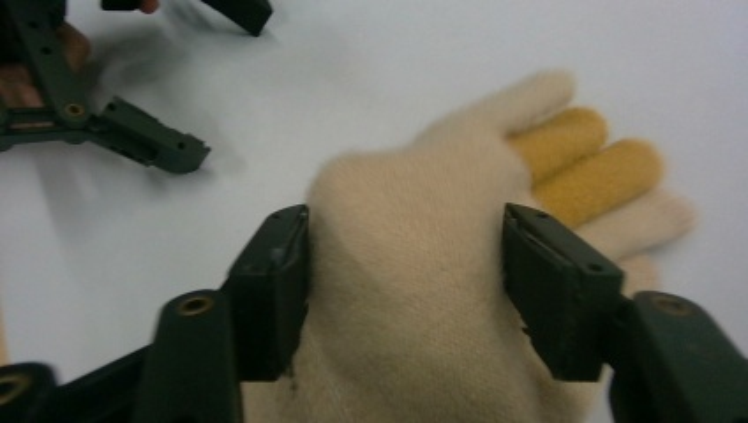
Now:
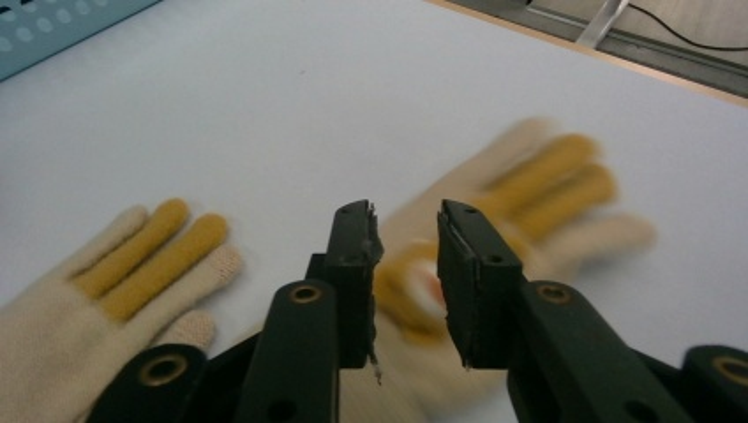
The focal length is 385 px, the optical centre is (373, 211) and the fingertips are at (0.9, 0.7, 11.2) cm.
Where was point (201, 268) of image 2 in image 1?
[646, 209]
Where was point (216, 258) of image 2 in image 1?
[660, 200]
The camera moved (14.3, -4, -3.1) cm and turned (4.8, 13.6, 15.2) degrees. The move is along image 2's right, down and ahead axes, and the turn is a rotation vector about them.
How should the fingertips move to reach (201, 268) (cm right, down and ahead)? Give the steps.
Same point in image 1: (646, 209)
Lens distortion: small
Corrected for the turn = (646, 209) rotated by (-4.8, -13.6, -15.2) degrees = (522, 188)
Parallax in x = 522 - 201 = 321 px
Pixels from centre = 522 - 373 = 149 px
Depth = (focal length * move right - pixels from centre * move ahead) / parallax = (385 * 14.3 - 149 * (-3.1)) / 321 = (5505.5 - (-461.9)) / 321 = 5967.4 / 321 = 18.6 cm
Right of the camera = (x - centre x) * depth / focal length = (201 - 373) * 18.6 / 385 = -8.3 cm
Down from the camera = (y - centre y) * depth / focal length = (268 - 211) * 18.6 / 385 = 2.8 cm
Offset = (right, down, depth) - fingertips = (-8.3, 2.8, 18.6) - (0.9, 0.7, 11.2) = (-9.2, 2.1, 7.4) cm
If I closed now, would that point be between the fingertips? no
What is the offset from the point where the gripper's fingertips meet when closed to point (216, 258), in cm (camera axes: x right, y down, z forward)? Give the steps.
Same point in image 1: (660, 200)
Lens distortion: small
Corrected for the turn = (660, 200) rotated by (-4.8, -13.6, -15.2) degrees = (530, 177)
Parallax in x = 530 - 216 = 314 px
Pixels from centre = 530 - 373 = 157 px
Depth = (focal length * move right - pixels from centre * move ahead) / parallax = (385 * 14.3 - 157 * (-3.1)) / 314 = (5505.5 - (-486.7)) / 314 = 5992.2 / 314 = 19.1 cm
Right of the camera = (x - centre x) * depth / focal length = (216 - 373) * 19.1 / 385 = -7.8 cm
Down from the camera = (y - centre y) * depth / focal length = (258 - 211) * 19.1 / 385 = 2.3 cm
Offset = (right, down, depth) - fingertips = (-7.8, 2.3, 19.1) - (0.9, 0.7, 11.2) = (-8.7, 1.6, 7.9) cm
If I closed now, would that point be between the fingertips? no
